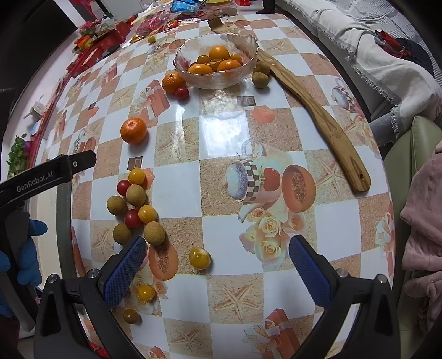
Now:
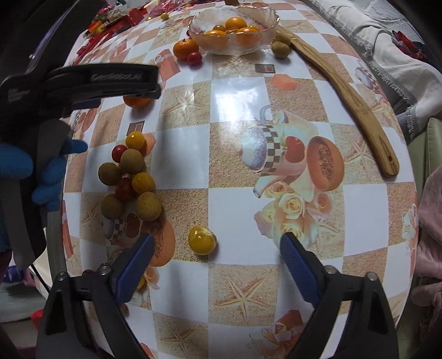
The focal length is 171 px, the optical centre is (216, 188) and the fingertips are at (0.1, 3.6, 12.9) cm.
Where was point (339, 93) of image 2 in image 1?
[314, 120]
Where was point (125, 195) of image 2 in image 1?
[132, 224]
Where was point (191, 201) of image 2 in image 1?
[189, 227]
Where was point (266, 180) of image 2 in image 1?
[247, 207]
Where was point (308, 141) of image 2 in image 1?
[283, 170]
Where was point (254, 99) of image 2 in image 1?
[236, 134]
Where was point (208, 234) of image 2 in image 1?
[204, 253]
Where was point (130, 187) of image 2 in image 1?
[137, 217]
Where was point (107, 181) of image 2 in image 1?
[116, 212]
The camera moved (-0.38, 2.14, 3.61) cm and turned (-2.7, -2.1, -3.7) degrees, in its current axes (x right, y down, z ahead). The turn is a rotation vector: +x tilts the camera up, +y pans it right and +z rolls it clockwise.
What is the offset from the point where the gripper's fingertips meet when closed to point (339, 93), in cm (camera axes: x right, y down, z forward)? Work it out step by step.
Match in image 1: (314, 120)
Lens distortion: too large to triangulate
Depth ≈ 13.4 cm
Right of the camera ≈ 14.0 cm
Down from the camera ≈ -10.9 cm
From the fingertips = (right, down, depth) - fingertips = (14.0, -10.9, 13.4) - (0.1, 3.6, 12.9) = (13.9, -14.5, 0.5) cm
Is that point where the fingertips would close? no
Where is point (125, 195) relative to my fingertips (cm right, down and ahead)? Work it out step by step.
Match in image 1: (132, 224)
Lens distortion: too large to triangulate
Depth ≈ 15.0 cm
Right of the camera ≈ -9.0 cm
Down from the camera ≈ 0.7 cm
From the fingertips = (right, down, depth) - fingertips = (-9.0, 0.7, 15.0) - (0.1, 3.6, 12.9) = (-9.1, -2.9, 2.1) cm
Is that point where the fingertips would close? no
